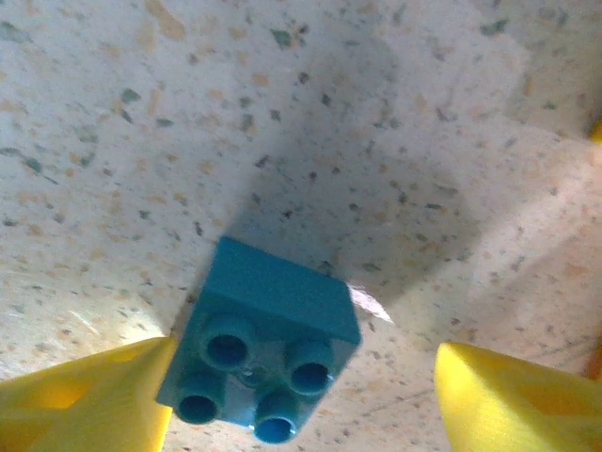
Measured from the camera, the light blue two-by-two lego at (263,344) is 70 millimetres away.
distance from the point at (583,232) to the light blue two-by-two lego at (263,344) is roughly 75 millimetres
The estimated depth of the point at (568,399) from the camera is 67 millimetres.
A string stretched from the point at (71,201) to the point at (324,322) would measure 57 millimetres.
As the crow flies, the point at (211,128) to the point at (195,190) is 13 millimetres.
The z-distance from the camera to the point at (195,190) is 75 millimetres.
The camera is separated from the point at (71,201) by 75 millimetres.
